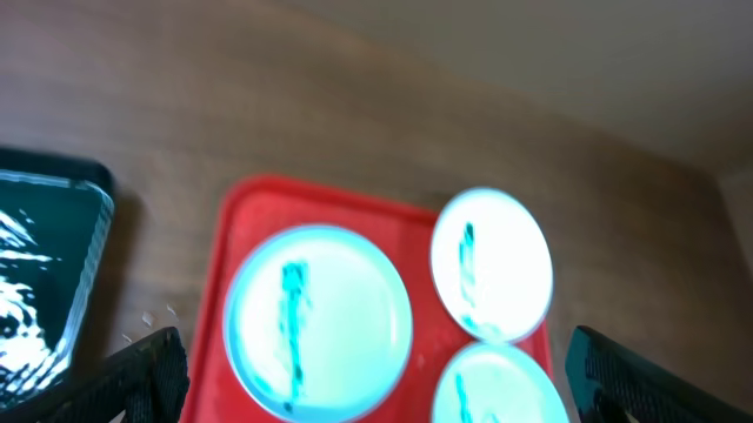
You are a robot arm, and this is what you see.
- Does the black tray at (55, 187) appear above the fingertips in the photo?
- Yes
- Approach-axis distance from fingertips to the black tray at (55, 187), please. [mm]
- 230 millimetres
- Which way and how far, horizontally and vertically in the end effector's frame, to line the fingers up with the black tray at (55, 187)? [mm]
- Left by 276 millimetres, down by 51 millimetres
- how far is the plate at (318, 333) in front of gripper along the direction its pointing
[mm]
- 215 millimetres
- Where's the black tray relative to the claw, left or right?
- Left
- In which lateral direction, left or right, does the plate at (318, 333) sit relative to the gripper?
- Left
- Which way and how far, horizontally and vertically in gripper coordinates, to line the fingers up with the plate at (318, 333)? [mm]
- Left by 58 millimetres, down by 201 millimetres
